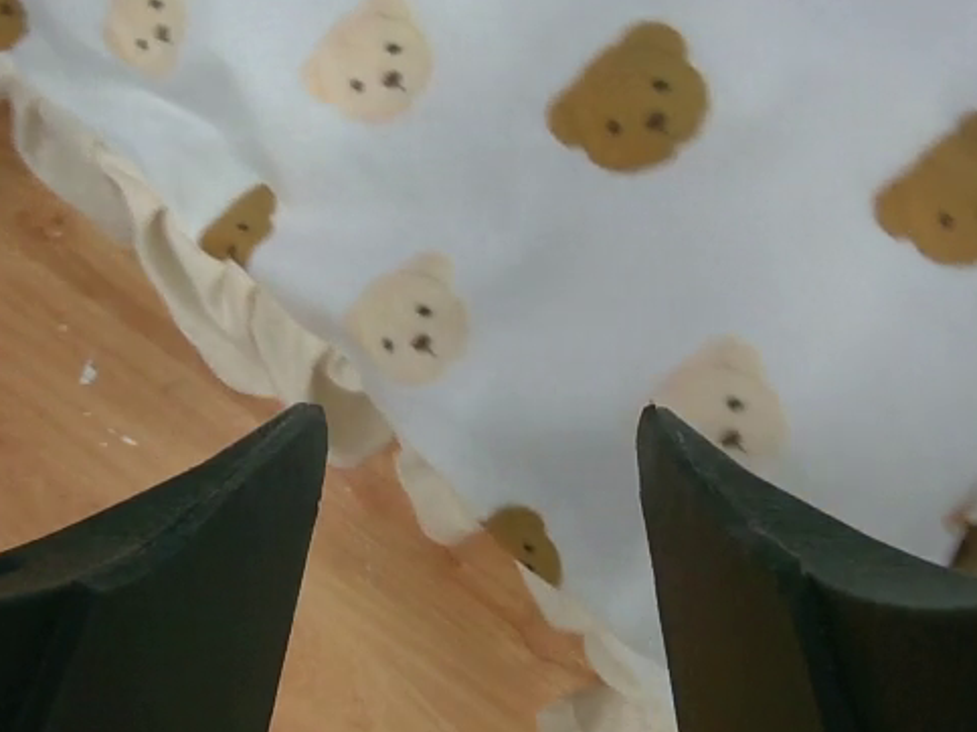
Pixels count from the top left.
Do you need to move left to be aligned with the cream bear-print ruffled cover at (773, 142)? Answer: no
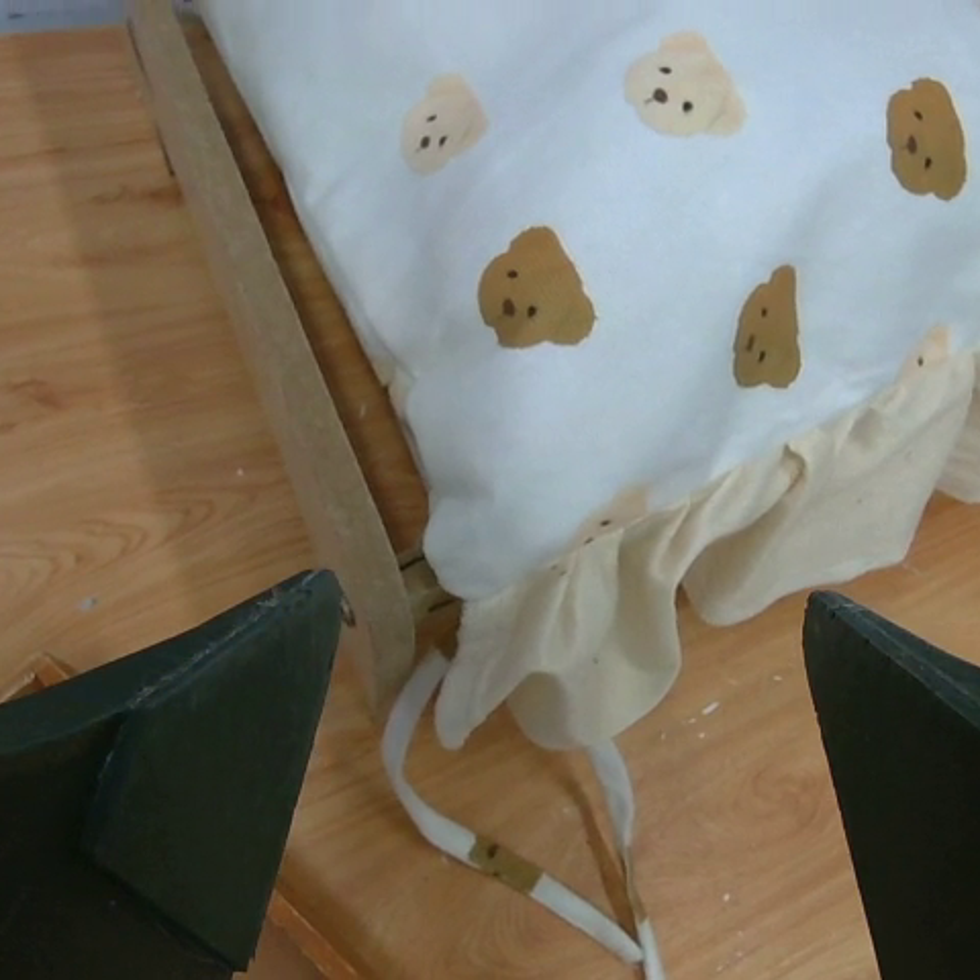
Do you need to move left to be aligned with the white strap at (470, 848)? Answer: yes
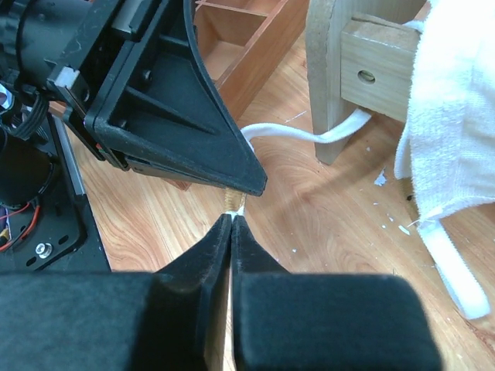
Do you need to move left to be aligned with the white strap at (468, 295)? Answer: no
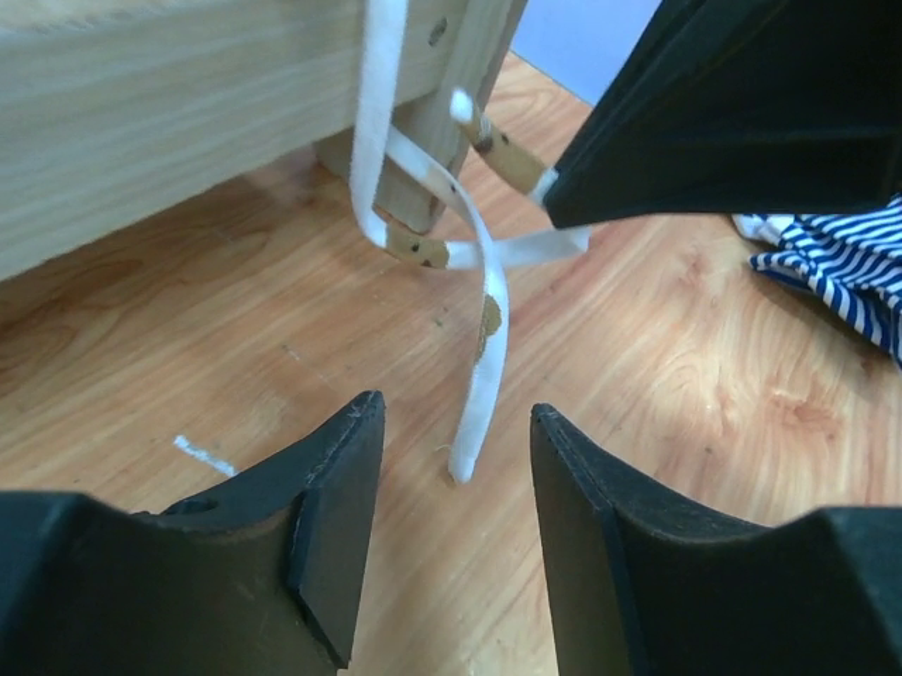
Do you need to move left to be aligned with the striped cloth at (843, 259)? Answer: no
